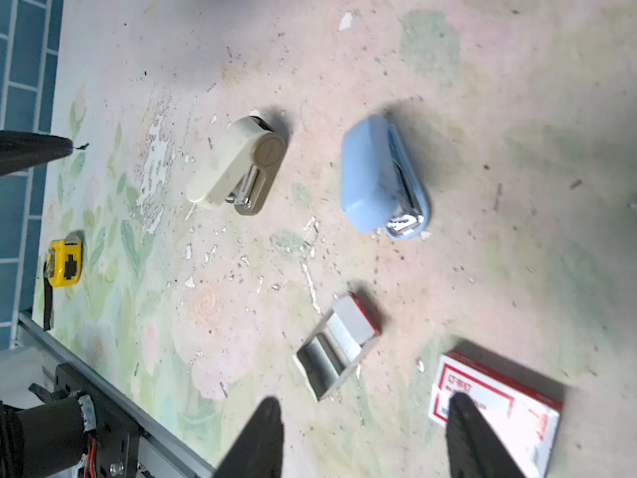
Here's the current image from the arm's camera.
Query: Does a move to the right take the gripper away from the blue stapler near 382,191?
Result: No
Query: If we drive the gripper forward 7cm, do the fingertips go past the point where they'd be even with the beige stapler near 236,176?
Result: No
Query: Which horizontal direction in the frame leads the beige stapler near 236,176 to the red-and-white box near 520,412?
Result: right
Query: Using the beige stapler near 236,176 as the baseline, is the blue stapler near 382,191 closer to the camera or farther from it?
Result: closer
Query: Would the gripper's fingertips be short of the red-and-white box near 520,412 after a 2cm push forward?
Result: Yes
Query: In this photo, which way must the beige stapler near 236,176 travel vertically to reach the red-and-white box near 520,412: up or down?
Result: down
